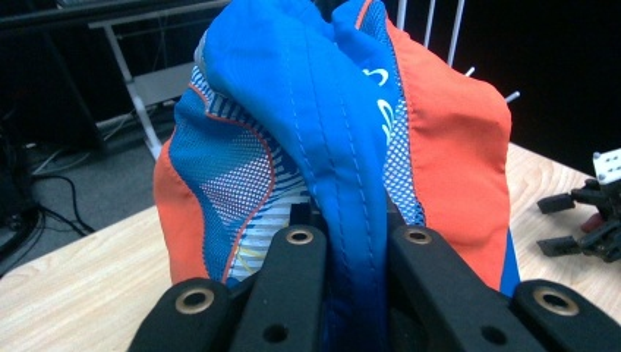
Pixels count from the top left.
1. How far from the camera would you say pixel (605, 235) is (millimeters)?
366 millimeters
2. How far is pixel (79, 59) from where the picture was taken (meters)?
1.662 meters
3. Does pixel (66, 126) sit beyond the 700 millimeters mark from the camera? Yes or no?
yes
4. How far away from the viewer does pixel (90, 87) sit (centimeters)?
175.6 centimeters
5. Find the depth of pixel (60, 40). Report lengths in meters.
1.576 meters
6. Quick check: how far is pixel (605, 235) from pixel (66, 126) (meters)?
2.011 meters
